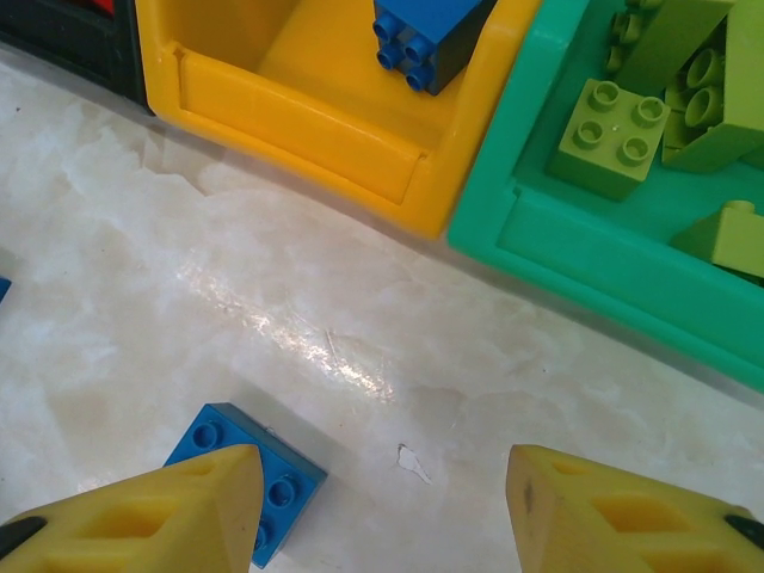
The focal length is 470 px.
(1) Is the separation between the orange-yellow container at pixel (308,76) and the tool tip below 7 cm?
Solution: nope
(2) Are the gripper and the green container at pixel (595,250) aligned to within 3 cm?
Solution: nope
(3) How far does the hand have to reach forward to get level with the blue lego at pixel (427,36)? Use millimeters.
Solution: approx. 121 mm
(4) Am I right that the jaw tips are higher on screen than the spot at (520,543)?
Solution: yep
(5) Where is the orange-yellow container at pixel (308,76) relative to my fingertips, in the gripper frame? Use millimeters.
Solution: left: 32 mm / up: 68 mm / forward: 155 mm
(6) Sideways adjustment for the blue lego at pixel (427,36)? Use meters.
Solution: right: 0.016 m
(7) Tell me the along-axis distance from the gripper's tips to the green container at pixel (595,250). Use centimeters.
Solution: approx. 6.0 cm
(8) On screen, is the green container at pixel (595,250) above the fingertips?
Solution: yep
